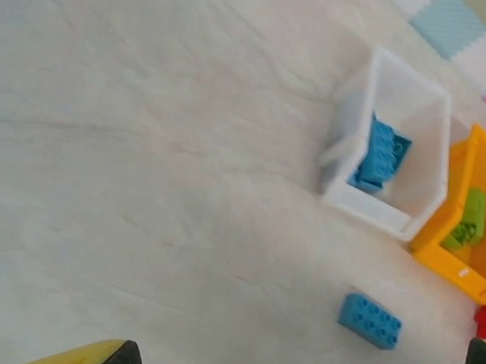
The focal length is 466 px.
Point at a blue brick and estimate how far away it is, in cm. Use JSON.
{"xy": [369, 321], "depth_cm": 46.0}
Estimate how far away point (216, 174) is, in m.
0.443
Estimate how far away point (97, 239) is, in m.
0.369
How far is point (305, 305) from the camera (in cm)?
45.3
